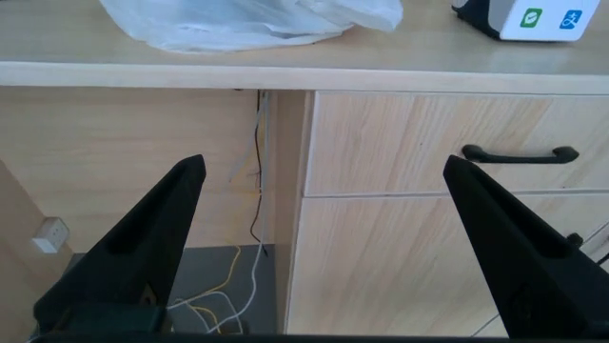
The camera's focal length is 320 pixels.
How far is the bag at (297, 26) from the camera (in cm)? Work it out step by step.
True size ~ 21.6 cm
Edges: (119, 26), (396, 26)
Apparent size = 396 - 119 = 277 px
Depth = focal length * true size / apparent size = 320 * 21.6 / 277 = 25.0 cm
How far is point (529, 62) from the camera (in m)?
0.287
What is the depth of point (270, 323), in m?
1.027
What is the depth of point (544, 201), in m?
0.396
